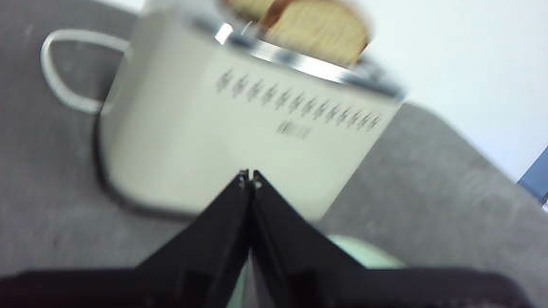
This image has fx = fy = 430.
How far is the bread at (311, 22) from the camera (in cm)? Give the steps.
Actual span ≈ 9.4 cm
Edge pixels: (268, 9), (369, 41)
Apparent span = √((369 − 268)² + (41 − 9)²) = 106 px
Distance = focal length × actual span ÷ apparent span = 430 × 9.4 ÷ 106 = 38.1 cm
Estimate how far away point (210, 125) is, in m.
0.341
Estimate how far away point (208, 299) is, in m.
0.071
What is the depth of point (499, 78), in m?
1.237
